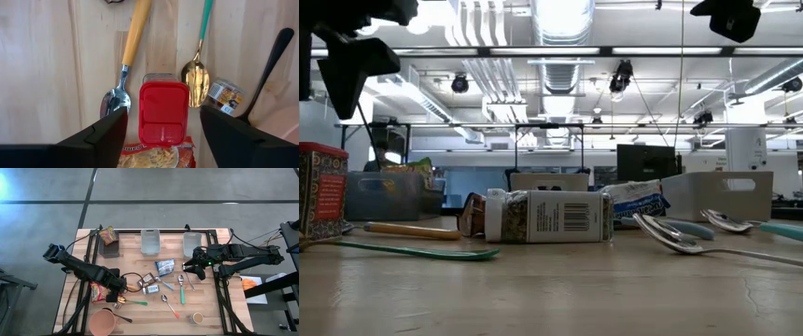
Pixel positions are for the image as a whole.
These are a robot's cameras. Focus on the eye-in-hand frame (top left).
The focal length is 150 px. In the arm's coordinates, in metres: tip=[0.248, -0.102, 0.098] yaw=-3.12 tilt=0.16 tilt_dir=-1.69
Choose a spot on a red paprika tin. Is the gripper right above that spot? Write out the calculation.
Red paprika tin: pixel (164, 113)
Spot straight below the gripper: (161, 99)
Error right in the image: about 0.003 m
Error up in the image: about -0.014 m
Image right, in the arm's axes = (cos(yaw), sin(yaw)) = (cos(-3.12), sin(-3.12)) = (-1.000, -0.022)
Image up, in the arm's axes = (-sin(yaw), cos(yaw)) = (0.022, -1.000)
Move = error right * image right + error up * image up = 0.003 * (-1.000, -0.022) + (-0.014) * (0.022, -1.000) = (-0.003, 0.014) m
Goal = tip + move = (0.248, -0.102) + (-0.003, 0.014) = (0.245, -0.088) m
Distance to move = sqrt((-0.003)^2 + 0.014^2) = 0.014 m
Lined up (within 0.02 m)? 0.014 < 0.02, so yes
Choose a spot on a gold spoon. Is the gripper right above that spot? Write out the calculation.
Gold spoon: pixel (195, 76)
Spot straight below the gripper: (161, 99)
Error right in the image: about 0.050 m
Error up in the image: about 0.014 m
Image right, in the arm's axes = (cos(yaw), sin(yaw)) = (cos(-3.12), sin(-3.12)) = (-1.000, -0.022)
Image up, in the arm's axes = (-sin(yaw), cos(yaw)) = (0.022, -1.000)
Move = error right * image right + error up * image up = 0.050 * (-1.000, -0.022) + 0.014 * (0.022, -1.000) = (-0.050, -0.015) m
Goal = tip + move = (0.248, -0.102) + (-0.050, -0.015) = (0.198, -0.117) m
Distance to move = sqrt((-0.050)^2 + (-0.015)^2) = 0.052 m
Lined up (within 0.02 m)? 0.052 >= 0.02, so no
